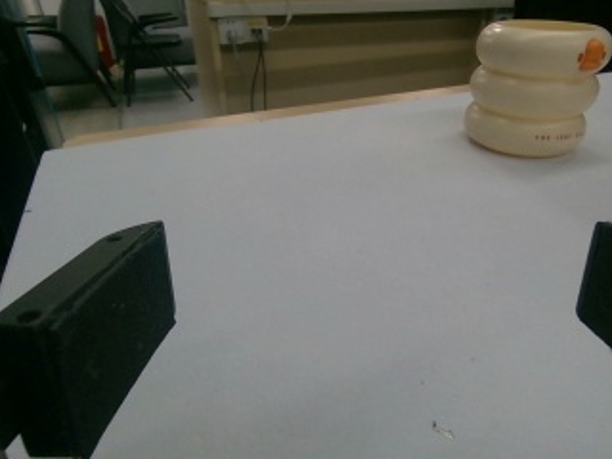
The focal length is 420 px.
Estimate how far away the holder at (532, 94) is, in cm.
32.3
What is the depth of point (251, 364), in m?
0.165
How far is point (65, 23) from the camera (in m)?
2.639
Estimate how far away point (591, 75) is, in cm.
32.0
